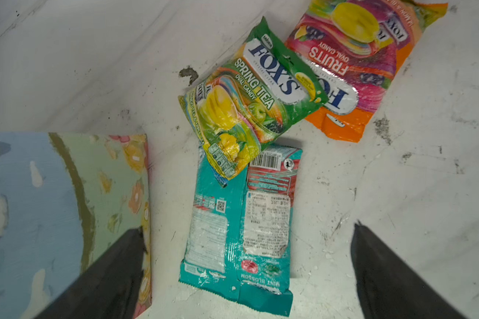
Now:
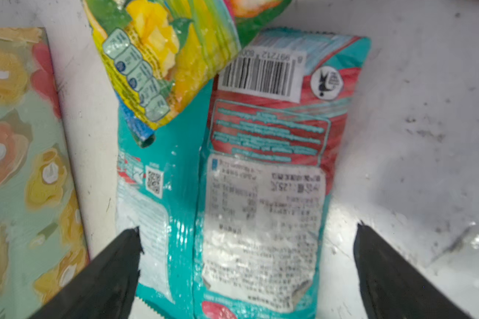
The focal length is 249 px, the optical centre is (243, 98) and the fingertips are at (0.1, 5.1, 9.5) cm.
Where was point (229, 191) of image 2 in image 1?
[255, 205]
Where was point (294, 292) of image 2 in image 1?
[280, 249]
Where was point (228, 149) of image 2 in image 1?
[254, 188]
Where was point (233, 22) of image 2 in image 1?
[259, 144]
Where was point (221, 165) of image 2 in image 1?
[252, 195]
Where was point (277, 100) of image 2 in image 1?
[272, 169]
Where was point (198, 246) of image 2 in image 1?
[241, 232]
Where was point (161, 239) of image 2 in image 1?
[222, 233]
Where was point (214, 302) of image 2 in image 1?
[247, 259]
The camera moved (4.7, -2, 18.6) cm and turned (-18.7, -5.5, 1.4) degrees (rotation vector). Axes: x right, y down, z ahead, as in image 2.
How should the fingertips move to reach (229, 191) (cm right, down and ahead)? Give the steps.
Match in image 1: (255, 205)
Lens distortion: small, but non-square pixels can throw off triangulation
Estimated depth: about 10.4 cm
Right of the camera: about -0.6 cm
Down from the camera: about 3.6 cm
From the fingertips = (right, down, depth) - fingertips = (-0.6, 3.6, 10.4) - (0.1, 5.1, 9.5) = (-0.7, -1.5, 0.9) cm
Between the fingers? maybe
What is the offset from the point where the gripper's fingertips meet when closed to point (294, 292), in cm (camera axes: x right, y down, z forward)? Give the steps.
Match in image 1: (280, 249)
Lens distortion: small
Without the rotation = (280, 249) rotated by (18.7, 5.5, -1.4) degrees = (301, 154)
Parallax in y = 154 - 292 = -138 px
Pixels from centre = 154 - 98 = 56 px
Depth = (focal length * move down - pixels from centre * move ahead) / parallax = (249 * (-2) - 56 * 18.6) / (-138) = (-498 - 1041.6) / (-138) = -1539.6 / (-138) = 11.2 cm
Right of the camera: about 2.3 cm
Down from the camera: about 8.2 cm
From the fingertips = (right, down, depth) - fingertips = (2.3, 8.2, 11.2) - (0.1, 5.1, 9.5) = (2.2, 3.1, 1.7) cm
Between the fingers? no
